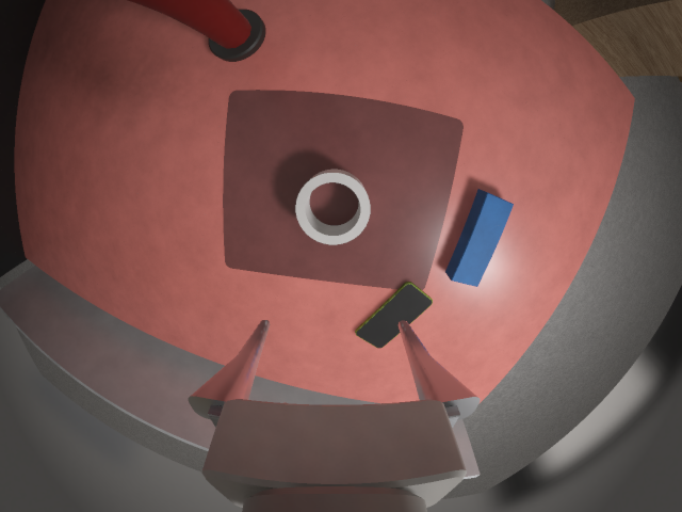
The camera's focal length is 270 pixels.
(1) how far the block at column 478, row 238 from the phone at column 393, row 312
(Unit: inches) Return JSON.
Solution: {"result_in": 7.9}
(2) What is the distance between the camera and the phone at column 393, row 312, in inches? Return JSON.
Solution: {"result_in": 18.7}
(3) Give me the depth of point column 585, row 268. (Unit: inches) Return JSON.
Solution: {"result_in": 47.9}
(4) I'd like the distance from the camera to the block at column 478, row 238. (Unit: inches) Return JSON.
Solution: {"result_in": 15.2}
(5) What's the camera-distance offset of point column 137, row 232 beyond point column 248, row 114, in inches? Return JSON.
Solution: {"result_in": 3.1}
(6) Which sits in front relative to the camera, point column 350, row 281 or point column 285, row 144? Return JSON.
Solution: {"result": "point column 285, row 144"}
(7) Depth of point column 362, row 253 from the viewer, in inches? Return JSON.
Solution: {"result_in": 17.2}
